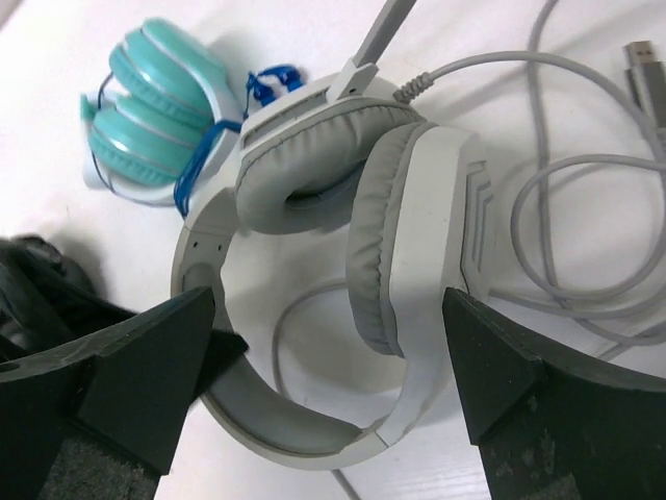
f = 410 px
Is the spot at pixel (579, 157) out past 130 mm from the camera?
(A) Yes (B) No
A

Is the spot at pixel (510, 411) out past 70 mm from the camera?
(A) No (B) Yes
B

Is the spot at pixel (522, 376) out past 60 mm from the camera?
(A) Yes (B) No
A

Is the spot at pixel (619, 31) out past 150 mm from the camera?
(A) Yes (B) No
A

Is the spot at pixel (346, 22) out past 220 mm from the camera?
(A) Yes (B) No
A

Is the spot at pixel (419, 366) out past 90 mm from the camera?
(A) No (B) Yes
B

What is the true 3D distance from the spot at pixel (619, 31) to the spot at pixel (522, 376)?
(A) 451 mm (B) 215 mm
B

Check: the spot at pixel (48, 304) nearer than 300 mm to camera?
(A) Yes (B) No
A

